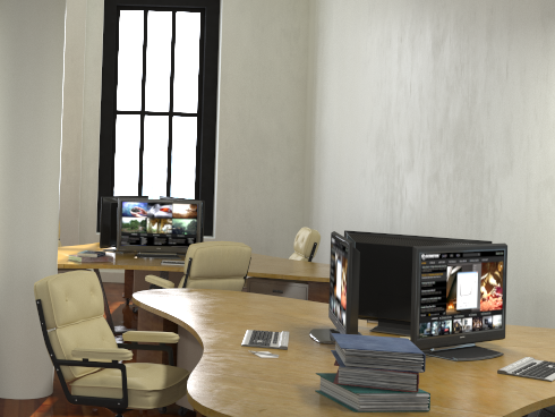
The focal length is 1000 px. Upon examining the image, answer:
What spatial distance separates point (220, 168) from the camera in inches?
540

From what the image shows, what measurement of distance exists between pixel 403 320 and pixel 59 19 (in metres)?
2.98

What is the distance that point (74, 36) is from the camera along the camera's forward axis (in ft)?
42.5

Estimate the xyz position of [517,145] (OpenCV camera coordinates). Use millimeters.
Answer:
(1724, -485, 8158)

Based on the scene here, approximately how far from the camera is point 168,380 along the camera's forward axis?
18.0 ft

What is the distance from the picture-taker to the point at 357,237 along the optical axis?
6.19 meters

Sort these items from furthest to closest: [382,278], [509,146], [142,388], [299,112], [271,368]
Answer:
[299,112] > [509,146] > [382,278] > [142,388] > [271,368]

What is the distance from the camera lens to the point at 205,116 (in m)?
13.8

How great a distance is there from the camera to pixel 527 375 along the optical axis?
507 cm

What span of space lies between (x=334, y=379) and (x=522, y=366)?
137 centimetres

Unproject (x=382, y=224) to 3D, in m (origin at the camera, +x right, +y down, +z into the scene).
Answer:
(1.03, 0.16, 10.99)

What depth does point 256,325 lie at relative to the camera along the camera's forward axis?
598cm

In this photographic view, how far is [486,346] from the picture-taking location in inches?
231

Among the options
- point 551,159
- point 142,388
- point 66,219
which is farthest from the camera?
point 66,219

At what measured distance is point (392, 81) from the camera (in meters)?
10.8

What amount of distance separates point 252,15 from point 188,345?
25.9 ft

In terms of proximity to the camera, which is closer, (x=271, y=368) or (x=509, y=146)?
(x=271, y=368)

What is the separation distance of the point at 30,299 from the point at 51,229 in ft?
1.66

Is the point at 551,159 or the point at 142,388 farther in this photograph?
the point at 551,159

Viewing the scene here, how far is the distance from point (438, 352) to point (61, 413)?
2493 millimetres

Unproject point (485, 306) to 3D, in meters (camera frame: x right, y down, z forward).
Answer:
(1.03, 0.50, 5.69)

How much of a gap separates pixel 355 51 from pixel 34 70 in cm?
588

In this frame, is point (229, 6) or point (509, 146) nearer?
point (509, 146)
